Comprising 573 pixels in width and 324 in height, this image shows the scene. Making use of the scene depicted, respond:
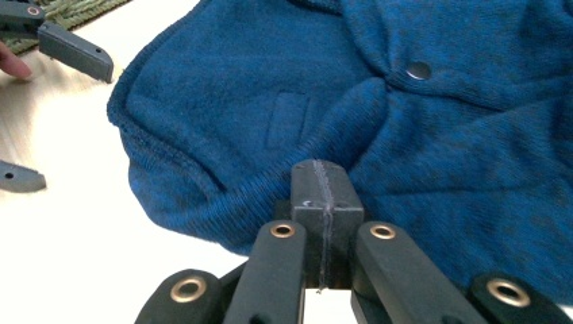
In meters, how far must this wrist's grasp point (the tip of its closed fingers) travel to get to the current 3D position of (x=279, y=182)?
0.014

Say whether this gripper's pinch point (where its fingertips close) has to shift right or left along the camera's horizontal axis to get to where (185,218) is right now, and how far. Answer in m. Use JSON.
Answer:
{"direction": "left", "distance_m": 0.050}

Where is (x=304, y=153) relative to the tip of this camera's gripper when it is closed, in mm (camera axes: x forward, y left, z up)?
(21, 0, 10)

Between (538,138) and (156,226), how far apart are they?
0.593ft

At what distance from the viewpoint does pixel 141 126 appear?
0.163 metres

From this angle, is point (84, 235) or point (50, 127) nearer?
point (84, 235)

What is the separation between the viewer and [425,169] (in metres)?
0.128

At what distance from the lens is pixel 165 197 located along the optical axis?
134mm

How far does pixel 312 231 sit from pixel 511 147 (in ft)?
0.370

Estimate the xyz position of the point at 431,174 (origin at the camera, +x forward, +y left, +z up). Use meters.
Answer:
(0.127, -0.063, -0.006)

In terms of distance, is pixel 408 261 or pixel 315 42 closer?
pixel 408 261

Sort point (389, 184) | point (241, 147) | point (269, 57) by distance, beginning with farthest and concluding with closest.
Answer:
point (269, 57) → point (241, 147) → point (389, 184)

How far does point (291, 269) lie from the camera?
5.8 centimetres

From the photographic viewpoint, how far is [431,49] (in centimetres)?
17.9

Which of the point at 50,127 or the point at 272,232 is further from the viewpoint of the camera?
the point at 50,127

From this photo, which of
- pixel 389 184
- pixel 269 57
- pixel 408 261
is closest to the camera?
pixel 408 261

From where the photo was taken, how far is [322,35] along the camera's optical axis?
7.65 inches

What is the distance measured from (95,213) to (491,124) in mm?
207

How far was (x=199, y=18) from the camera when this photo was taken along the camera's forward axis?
0.198 meters

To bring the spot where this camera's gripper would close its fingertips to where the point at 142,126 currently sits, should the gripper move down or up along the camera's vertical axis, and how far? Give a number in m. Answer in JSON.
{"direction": "up", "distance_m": 0.026}

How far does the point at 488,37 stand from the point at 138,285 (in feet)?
0.775

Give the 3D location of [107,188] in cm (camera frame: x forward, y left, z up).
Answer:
(15.8, 9.7, -1.4)

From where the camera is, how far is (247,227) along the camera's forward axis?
115 mm

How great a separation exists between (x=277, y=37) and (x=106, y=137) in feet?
0.410

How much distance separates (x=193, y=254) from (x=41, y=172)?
119 mm

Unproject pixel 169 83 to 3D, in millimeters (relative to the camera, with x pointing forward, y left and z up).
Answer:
(173, 69, 47)

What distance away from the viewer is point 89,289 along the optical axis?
0.132 metres
